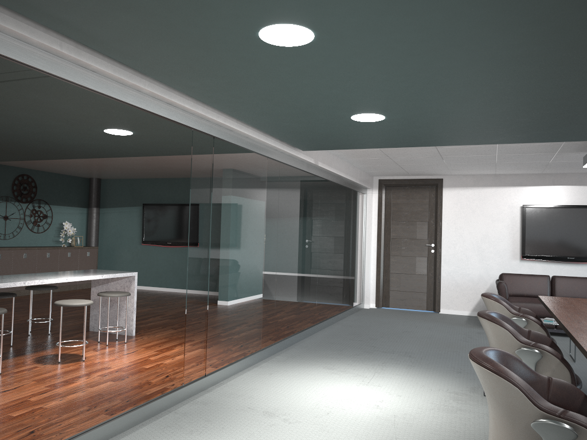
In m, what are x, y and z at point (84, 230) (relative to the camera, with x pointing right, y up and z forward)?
(-4.30, -0.21, 10.45)

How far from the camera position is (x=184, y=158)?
738cm

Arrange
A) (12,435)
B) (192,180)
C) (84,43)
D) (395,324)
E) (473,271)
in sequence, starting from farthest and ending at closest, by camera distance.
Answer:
(473,271) > (395,324) > (192,180) > (12,435) > (84,43)

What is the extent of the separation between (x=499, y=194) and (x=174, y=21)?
6764mm

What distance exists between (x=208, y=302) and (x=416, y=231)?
17.1 feet

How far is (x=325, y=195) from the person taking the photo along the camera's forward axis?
21.0 ft

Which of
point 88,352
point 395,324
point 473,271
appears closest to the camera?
point 88,352

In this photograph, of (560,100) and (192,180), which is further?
(192,180)

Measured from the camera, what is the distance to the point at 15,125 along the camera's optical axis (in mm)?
4384

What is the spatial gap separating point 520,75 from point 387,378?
2589mm

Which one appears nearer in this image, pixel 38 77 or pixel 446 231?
pixel 38 77

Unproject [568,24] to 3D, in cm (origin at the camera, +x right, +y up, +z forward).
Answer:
(111, 79, 205)

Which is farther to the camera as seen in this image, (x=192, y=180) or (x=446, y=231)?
(x=446, y=231)

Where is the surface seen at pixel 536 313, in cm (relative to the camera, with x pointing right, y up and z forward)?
(304, -117, 636)

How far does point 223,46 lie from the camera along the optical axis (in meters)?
2.40

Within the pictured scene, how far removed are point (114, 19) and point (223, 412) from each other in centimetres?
239

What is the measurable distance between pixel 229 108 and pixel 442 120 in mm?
1553

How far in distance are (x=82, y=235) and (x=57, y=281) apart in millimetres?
6224

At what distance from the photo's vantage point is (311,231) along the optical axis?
233 inches

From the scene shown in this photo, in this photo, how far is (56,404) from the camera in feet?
10.9

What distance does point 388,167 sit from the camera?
7414 mm

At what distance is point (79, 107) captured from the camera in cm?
370

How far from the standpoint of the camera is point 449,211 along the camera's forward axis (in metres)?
8.07
